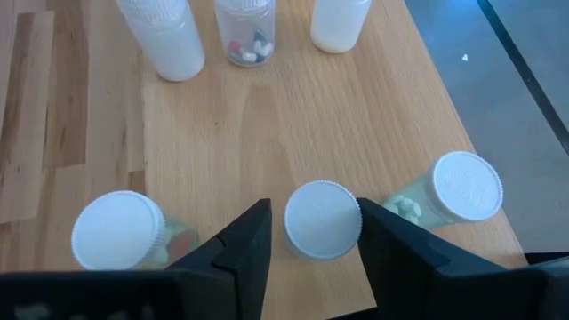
Q: please estimate depth for the white-capped greenish bottle at (x=322, y=219)
[millimetres]
A: Around 97 mm.
Q: The spot at (x=505, y=117) to the white-capped greenish bottle at (x=322, y=219), how far? [millimetres]
A: Around 1694 mm.
Q: Less than 370 mm between the lens and the spot at (x=364, y=120)? Answer yes or no.
A: Yes.
